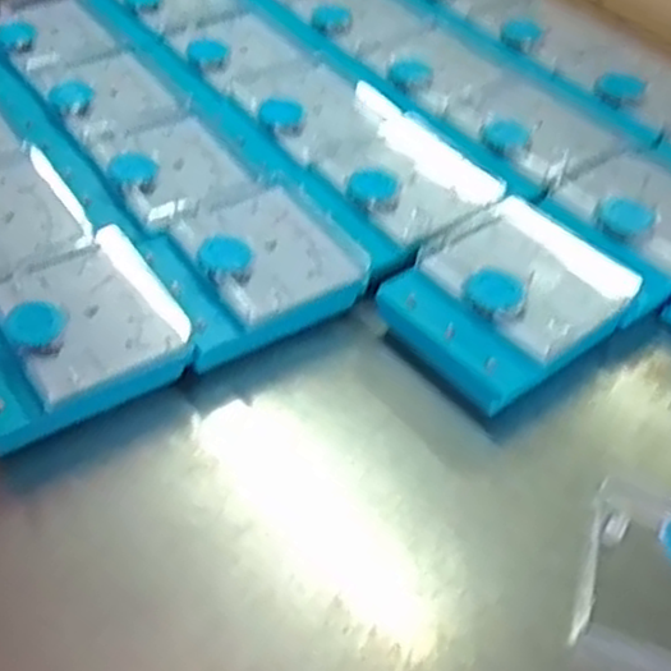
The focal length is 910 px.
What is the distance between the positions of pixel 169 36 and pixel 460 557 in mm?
462

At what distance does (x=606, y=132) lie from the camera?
647mm

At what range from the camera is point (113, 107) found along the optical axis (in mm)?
616

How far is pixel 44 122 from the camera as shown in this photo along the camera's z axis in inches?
24.11

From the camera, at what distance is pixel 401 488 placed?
0.476 metres

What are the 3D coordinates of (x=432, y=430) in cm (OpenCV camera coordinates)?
(5.2, 5.0, 50.7)

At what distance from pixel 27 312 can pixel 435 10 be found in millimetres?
452

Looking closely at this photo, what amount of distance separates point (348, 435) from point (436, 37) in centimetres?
37.5

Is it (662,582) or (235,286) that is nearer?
(662,582)

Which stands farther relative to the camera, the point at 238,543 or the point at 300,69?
the point at 300,69

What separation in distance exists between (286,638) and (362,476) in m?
0.094

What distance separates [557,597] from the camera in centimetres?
44.8

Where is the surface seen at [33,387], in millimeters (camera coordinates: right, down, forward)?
(-153, 26, 452)

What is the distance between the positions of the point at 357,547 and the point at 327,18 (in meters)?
0.452

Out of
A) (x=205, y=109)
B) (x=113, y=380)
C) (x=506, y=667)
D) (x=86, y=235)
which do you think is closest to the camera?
(x=506, y=667)

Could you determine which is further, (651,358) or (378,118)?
(378,118)

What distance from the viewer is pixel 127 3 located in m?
0.723

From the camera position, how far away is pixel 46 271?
0.508 m

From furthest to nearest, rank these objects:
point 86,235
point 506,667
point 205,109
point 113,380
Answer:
point 205,109 > point 86,235 > point 113,380 > point 506,667

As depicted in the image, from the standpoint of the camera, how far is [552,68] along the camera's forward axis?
2.326ft

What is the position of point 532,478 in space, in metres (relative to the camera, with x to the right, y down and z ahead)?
(0.102, 0.074, 0.496)

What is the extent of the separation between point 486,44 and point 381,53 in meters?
0.088

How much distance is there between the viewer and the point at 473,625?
43.3cm
